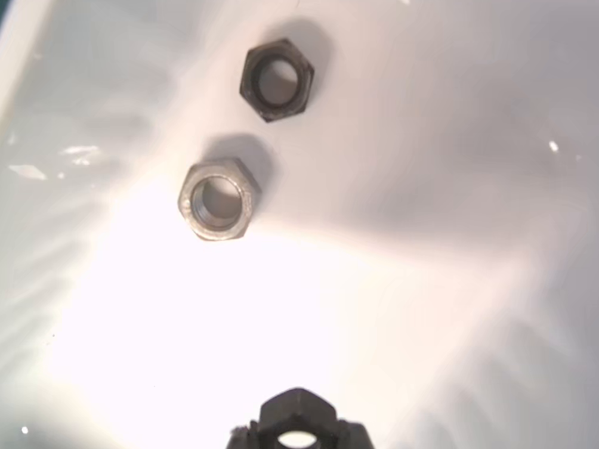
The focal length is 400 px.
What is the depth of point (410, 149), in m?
0.131
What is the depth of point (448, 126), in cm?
12.9
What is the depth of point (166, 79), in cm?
12.5
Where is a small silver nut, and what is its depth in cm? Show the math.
Position in the image: (219, 187)
Opposite edges: (179, 206), (259, 194)
Size in the image = sqrt((259 - 179)**2 + (206 - 194)**2) = 81 px
Physical size ~ 2.5 cm
Depth = focal length * physical size / size in the image = 400 * 2.5 / 81 = 12.3 cm
